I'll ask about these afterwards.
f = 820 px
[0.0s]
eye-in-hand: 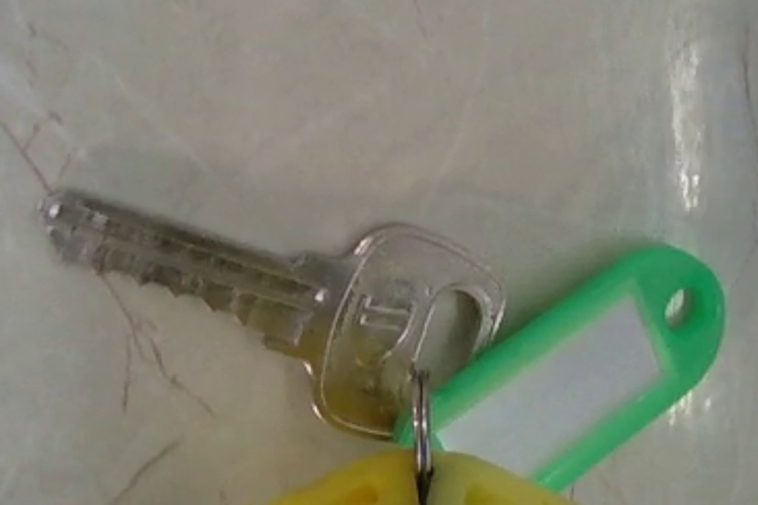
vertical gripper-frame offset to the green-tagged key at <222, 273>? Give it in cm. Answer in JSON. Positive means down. {"down_cm": -2.3}
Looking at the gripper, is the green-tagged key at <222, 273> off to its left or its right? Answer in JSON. {"estimate": "left"}
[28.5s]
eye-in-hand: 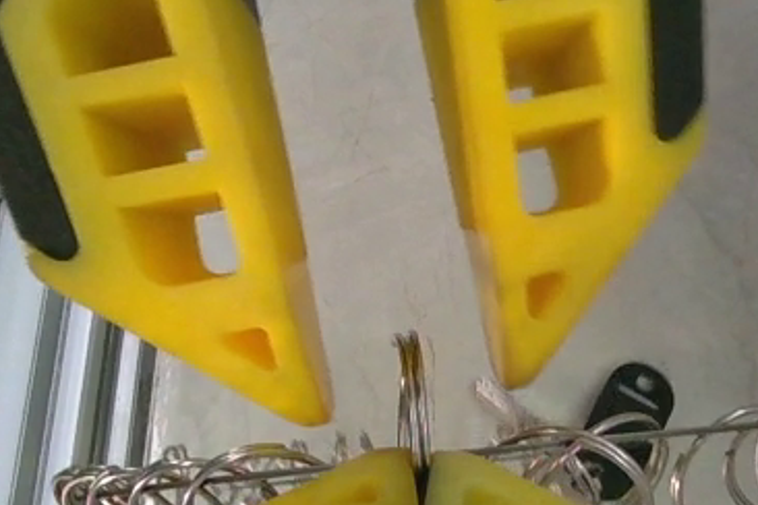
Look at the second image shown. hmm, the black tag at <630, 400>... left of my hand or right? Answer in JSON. {"estimate": "right"}
